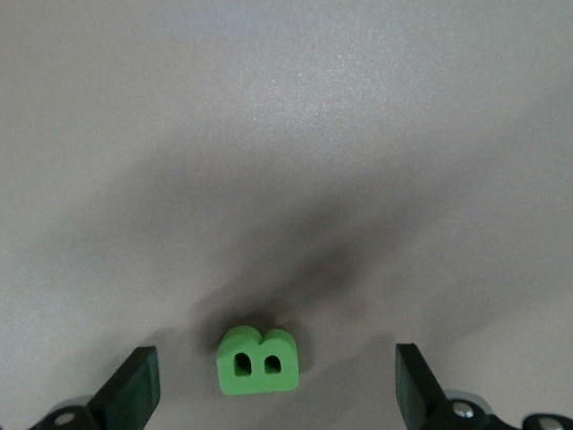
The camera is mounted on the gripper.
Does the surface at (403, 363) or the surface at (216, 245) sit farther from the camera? the surface at (216, 245)
